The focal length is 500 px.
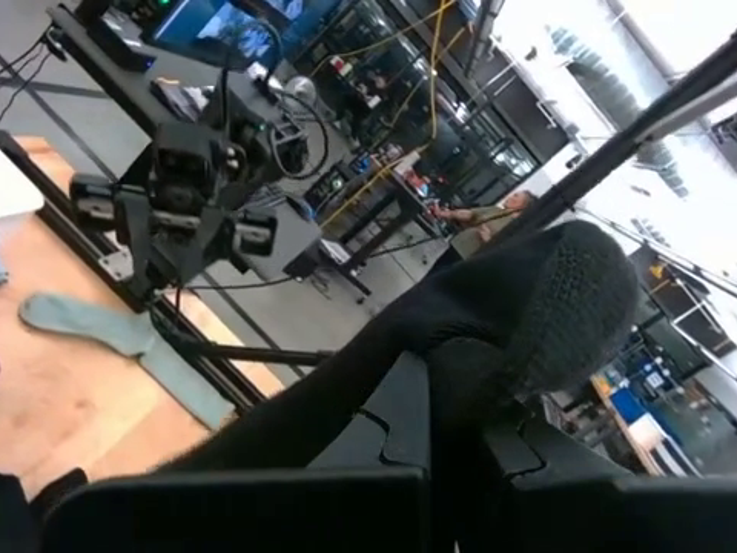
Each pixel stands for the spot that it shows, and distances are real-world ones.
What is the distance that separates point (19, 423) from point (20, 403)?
30mm

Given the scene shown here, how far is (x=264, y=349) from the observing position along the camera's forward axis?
90.0cm

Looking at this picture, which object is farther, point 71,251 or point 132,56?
point 132,56

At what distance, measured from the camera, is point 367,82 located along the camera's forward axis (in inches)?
174.11

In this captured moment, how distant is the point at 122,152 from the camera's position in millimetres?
2928

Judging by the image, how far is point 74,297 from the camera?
819 mm

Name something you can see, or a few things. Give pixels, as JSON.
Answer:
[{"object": "black cloth", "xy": [493, 361]}]

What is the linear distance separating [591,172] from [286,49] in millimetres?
1215

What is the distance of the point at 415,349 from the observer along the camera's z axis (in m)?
0.10

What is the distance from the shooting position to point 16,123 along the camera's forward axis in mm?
2373

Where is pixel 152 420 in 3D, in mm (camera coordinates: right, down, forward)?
(-333, 222, 773)

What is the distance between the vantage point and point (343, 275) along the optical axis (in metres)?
4.30

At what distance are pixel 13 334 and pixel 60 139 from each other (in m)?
2.30

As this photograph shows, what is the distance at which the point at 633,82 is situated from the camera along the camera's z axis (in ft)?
12.46

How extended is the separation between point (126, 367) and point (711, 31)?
12.376ft

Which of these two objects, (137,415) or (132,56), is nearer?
(137,415)

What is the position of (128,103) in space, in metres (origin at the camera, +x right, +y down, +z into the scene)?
(-0.556, -0.400, 1.165)

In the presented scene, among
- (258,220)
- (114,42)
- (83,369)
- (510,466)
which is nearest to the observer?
(510,466)
